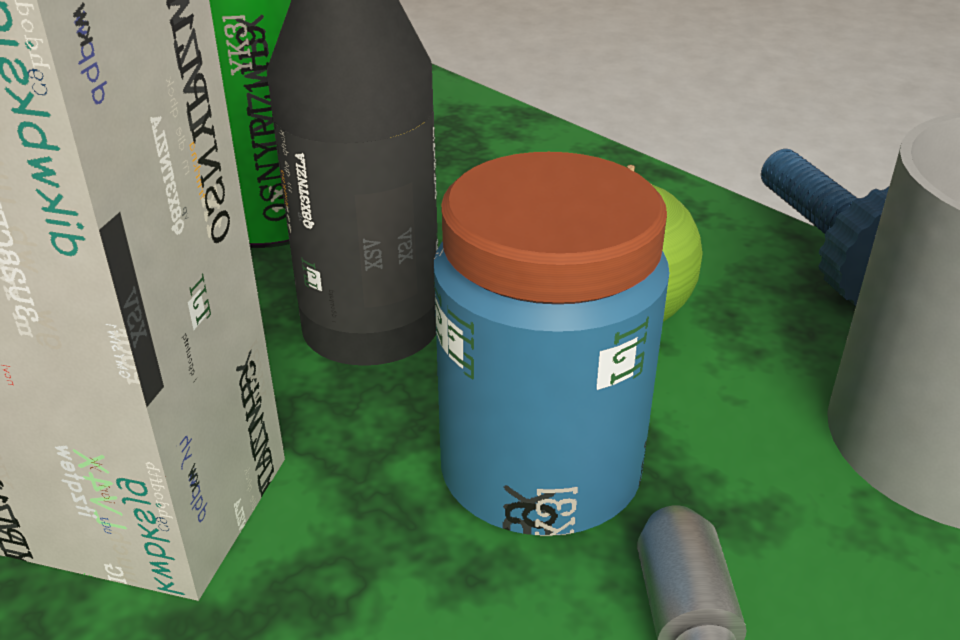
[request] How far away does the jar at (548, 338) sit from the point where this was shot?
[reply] The jar at (548, 338) sits about 24.1 cm away.
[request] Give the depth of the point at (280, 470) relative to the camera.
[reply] Somewhere near 31.4 cm.
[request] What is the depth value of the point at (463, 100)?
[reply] It's 56.0 cm away.
